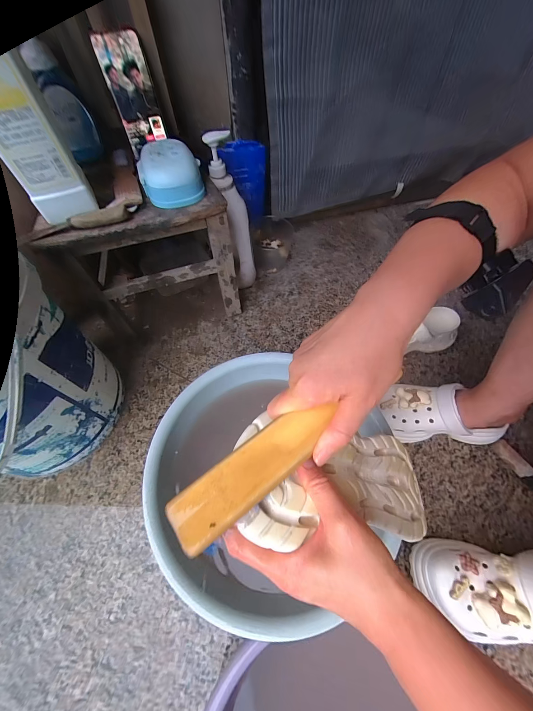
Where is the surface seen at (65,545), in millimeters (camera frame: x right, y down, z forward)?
(-320, 304, 425)

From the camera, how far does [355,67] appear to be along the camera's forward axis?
54.9cm

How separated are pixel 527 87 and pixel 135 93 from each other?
35.87 inches

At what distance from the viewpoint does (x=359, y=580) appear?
0.560 ft

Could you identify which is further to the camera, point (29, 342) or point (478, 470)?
point (478, 470)

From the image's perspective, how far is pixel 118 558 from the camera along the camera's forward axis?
0.42 meters

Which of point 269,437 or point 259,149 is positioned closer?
point 269,437

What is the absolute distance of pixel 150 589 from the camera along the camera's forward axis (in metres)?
0.40

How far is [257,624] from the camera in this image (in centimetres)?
28.2

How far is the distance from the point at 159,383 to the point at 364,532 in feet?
1.59

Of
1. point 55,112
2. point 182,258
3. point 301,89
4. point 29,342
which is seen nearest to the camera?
point 29,342

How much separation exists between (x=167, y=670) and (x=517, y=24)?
1.46m

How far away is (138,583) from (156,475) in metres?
0.19

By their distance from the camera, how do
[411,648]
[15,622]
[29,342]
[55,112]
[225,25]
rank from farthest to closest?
[225,25] → [55,112] → [15,622] → [29,342] → [411,648]

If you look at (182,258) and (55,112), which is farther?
(182,258)

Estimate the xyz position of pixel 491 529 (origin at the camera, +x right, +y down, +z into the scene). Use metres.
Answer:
(0.359, 0.277, 0.426)

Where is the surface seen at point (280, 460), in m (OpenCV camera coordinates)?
(0.010, 0.076, 0.193)

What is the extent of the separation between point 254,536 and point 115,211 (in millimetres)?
451

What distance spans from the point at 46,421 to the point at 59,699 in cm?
35.3

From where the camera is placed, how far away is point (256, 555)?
187mm

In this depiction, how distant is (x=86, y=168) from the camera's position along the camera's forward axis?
0.49m

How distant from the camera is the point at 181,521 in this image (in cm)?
17.6

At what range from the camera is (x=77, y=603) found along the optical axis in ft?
1.28
